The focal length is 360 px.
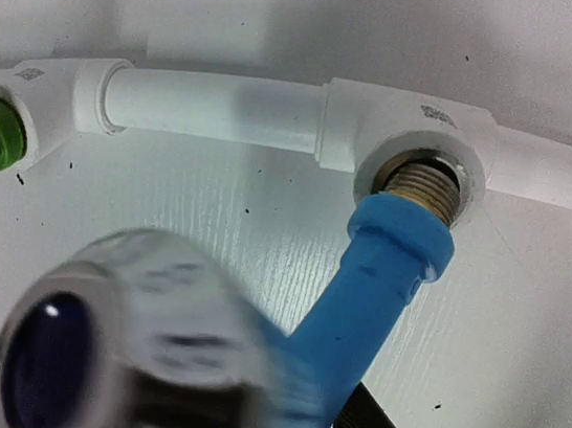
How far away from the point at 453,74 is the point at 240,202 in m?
0.109

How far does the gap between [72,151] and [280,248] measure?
0.121 m

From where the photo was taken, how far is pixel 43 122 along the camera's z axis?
0.109 m

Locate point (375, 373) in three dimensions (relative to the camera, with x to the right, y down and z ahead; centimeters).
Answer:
(4.8, 8.4, 17.5)

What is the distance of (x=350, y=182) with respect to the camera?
5.97 inches

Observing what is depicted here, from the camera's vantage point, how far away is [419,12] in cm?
12.8

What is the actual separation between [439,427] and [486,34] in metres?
0.213

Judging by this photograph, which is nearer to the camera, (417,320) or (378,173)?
(378,173)

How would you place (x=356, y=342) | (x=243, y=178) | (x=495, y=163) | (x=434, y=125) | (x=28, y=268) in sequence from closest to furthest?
(x=356, y=342), (x=434, y=125), (x=495, y=163), (x=243, y=178), (x=28, y=268)

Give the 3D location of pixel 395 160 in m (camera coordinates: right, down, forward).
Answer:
(0.028, -0.013, 0.089)

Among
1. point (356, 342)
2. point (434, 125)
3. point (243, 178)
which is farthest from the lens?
point (243, 178)

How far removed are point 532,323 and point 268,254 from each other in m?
0.145

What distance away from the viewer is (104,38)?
149 millimetres

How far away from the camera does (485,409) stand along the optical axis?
173 mm

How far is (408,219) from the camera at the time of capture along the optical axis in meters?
0.073

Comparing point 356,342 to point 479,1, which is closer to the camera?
point 356,342

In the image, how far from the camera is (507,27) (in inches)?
4.81

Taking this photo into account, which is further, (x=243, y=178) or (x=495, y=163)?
(x=243, y=178)

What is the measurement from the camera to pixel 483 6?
0.399 ft

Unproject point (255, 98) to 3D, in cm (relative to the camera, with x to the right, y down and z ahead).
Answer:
(-1.1, -4.1, 12.2)

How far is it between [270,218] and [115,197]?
0.081m

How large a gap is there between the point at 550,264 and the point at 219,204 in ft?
0.544

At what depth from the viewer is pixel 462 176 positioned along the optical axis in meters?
0.088
